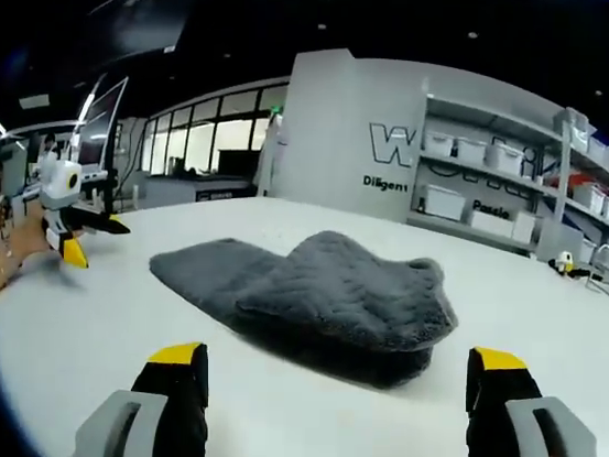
From this vantage point, how far off is the point at (382, 392)?
5.3 in

Can you tell how far the point at (169, 171) is from the camera?
101.2 in

camera distance: the point at (318, 252) less than the point at (296, 88)? Return a boolean.
true

